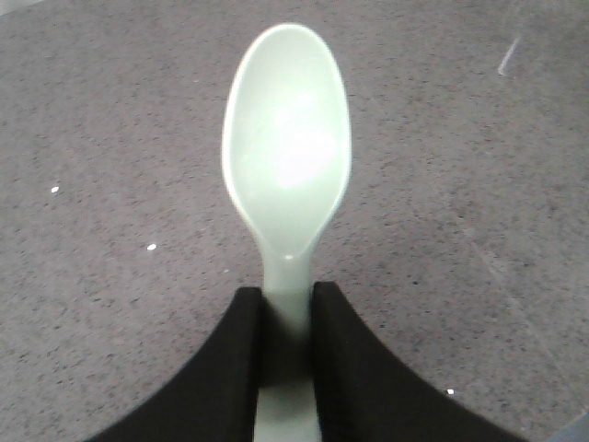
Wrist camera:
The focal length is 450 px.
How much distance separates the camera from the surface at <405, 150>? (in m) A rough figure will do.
0.45 meters

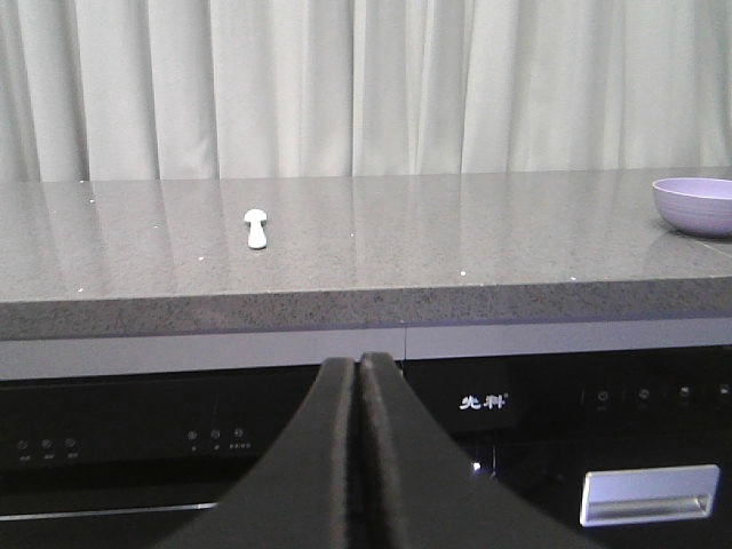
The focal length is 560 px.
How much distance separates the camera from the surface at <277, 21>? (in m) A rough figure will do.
1.09 meters

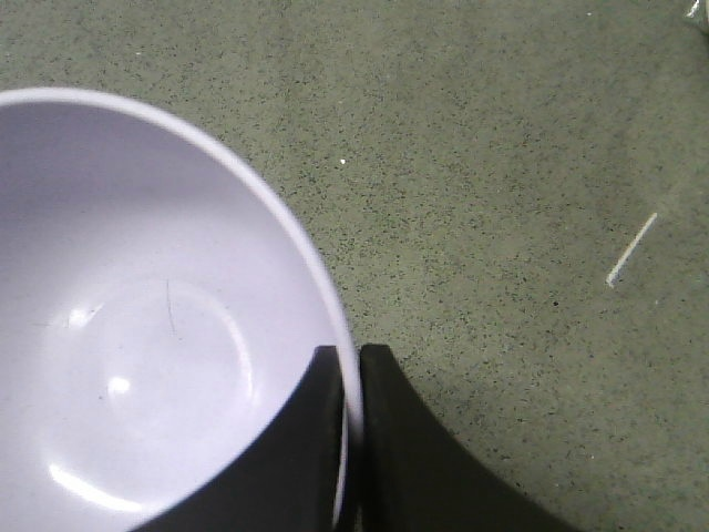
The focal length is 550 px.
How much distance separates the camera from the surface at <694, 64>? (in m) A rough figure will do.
0.56 meters

